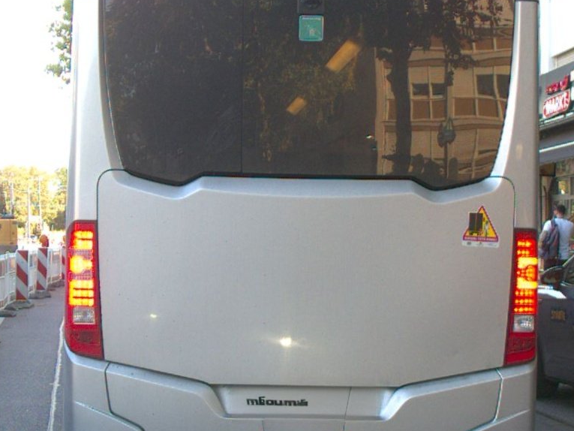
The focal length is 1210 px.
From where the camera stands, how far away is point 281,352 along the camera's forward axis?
6.20 metres

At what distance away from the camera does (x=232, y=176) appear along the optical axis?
21.0 feet

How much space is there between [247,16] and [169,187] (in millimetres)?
929

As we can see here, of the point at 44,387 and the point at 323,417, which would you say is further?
the point at 44,387

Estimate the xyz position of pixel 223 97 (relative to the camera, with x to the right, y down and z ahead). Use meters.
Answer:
(-0.33, -0.58, 6.22)

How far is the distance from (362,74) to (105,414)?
2113 millimetres

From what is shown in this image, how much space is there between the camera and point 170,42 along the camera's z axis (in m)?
6.17

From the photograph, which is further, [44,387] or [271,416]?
[44,387]

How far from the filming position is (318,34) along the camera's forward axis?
20.6 feet

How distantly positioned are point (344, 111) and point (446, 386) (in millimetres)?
1441

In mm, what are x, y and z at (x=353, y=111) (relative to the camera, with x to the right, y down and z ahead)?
(340, -509, 6286)

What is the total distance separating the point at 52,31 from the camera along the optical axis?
42.8 meters

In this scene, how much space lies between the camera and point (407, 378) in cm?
624

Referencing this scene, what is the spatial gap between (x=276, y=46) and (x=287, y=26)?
0.14m

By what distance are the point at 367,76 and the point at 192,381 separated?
1.74 meters

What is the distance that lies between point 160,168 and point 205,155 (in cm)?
24

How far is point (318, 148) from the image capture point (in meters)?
6.26

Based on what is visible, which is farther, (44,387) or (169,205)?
(44,387)

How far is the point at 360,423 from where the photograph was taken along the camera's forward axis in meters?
6.22

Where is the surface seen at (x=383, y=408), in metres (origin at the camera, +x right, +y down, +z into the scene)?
(0.49, 0.95, 6.29)

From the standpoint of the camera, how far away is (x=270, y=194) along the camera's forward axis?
20.4 feet
